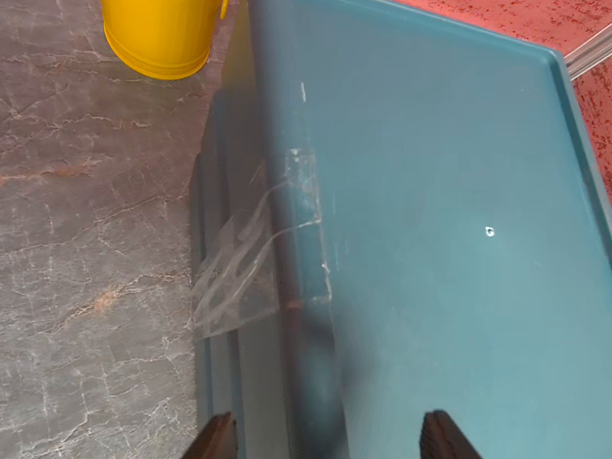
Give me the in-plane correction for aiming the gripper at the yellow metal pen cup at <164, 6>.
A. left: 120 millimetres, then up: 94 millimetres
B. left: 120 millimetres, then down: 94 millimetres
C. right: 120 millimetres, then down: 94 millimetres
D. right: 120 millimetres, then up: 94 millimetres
A. left: 120 millimetres, then up: 94 millimetres
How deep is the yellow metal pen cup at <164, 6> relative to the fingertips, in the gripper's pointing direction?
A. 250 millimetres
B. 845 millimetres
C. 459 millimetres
A. 250 millimetres
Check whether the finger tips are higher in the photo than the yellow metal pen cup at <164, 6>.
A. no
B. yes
A. no
